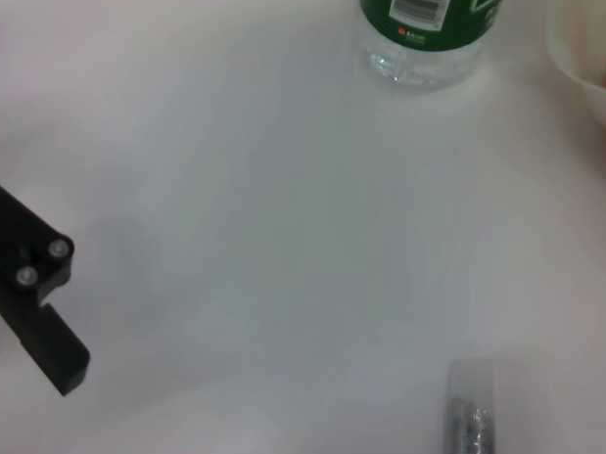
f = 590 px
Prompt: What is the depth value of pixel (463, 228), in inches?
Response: approx. 10 inches

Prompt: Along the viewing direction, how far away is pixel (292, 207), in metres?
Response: approx. 0.25 metres

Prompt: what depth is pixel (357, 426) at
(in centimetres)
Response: approx. 21 centimetres

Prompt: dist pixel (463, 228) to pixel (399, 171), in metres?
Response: approx. 0.04 metres

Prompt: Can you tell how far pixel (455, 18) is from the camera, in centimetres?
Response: approx. 22 centimetres

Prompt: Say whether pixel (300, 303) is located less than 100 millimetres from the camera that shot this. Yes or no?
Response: no

